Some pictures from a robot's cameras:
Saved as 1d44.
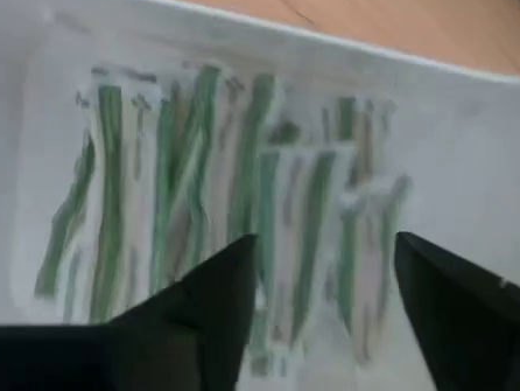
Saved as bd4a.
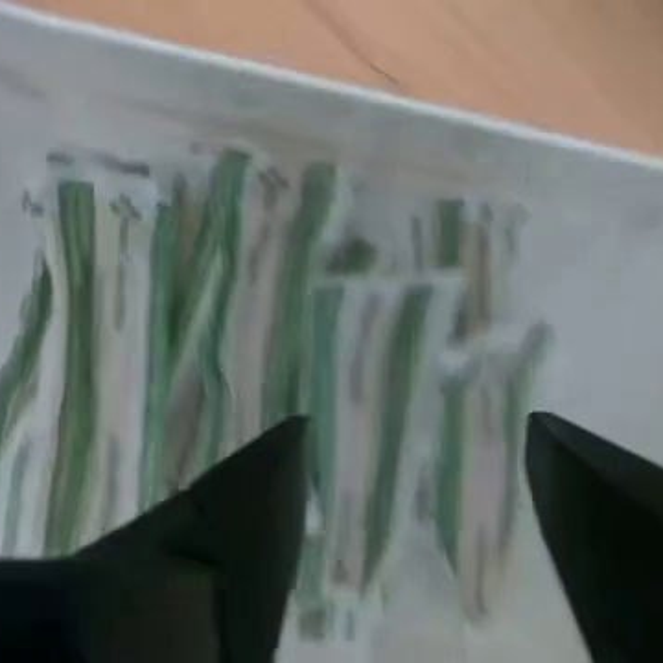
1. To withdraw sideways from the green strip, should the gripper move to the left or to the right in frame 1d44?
right
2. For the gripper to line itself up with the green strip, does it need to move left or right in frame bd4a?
left
